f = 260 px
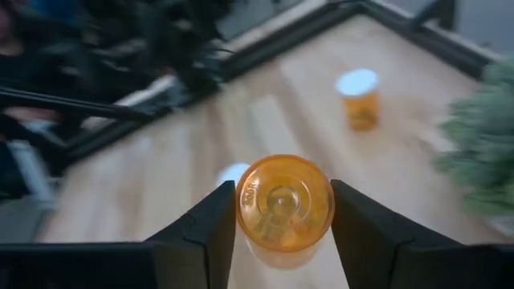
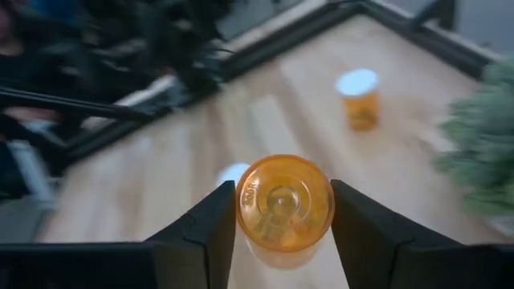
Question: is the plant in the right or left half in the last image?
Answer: Right.

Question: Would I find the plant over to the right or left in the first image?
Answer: Right.

